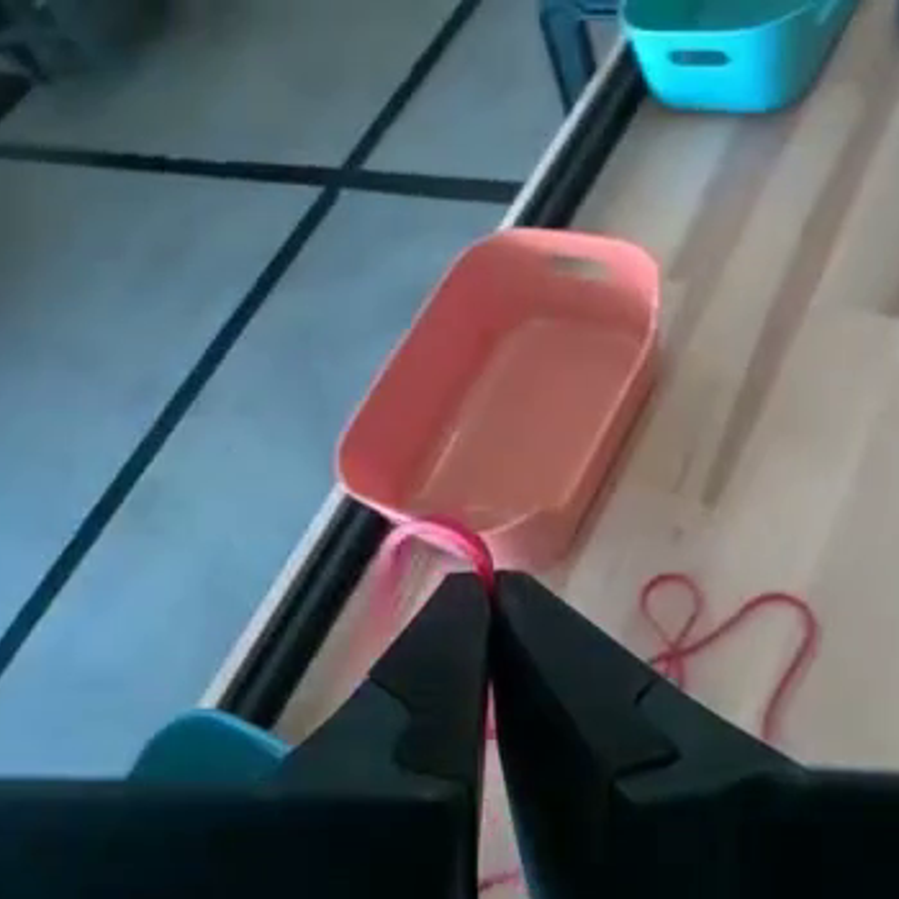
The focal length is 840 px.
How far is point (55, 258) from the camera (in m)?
2.591
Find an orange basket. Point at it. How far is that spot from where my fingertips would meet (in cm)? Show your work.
Where the fingertips would meet: pixel (493, 615), depth ≈ 11.0 cm
Orange basket: pixel (494, 419), depth ≈ 41.4 cm
Forward = object depth − fingertip depth = 41.4 − 11.0 = 30.4 cm
Right of the fingertips ≈ 2.9 cm
Down from the fingertips ≈ -4.4 cm
Total distance = √(forward² + right² + down²) = √(30.4² + 2.9² + (-4.4)²) = 30.9 cm
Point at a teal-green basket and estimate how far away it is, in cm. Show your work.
Pixel: (733, 52)
Edge pixels: (638, 56), (825, 56)
Apparent size = 825 − 638 = 187 px
Real size ≈ 9.7 cm
Distance from the camera = focal length × real size / apparent size = 840 × 9.7 / 187 = 43.6 cm
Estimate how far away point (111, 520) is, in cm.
182.7
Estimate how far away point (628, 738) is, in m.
0.064
